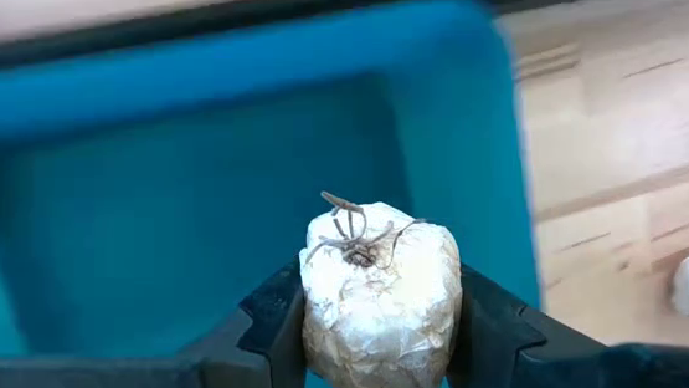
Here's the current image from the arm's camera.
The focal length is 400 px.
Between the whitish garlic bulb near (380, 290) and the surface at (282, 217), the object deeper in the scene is the surface at (282, 217).
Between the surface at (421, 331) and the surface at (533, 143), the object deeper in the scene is the surface at (533, 143).
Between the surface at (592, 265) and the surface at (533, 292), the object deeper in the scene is the surface at (592, 265).
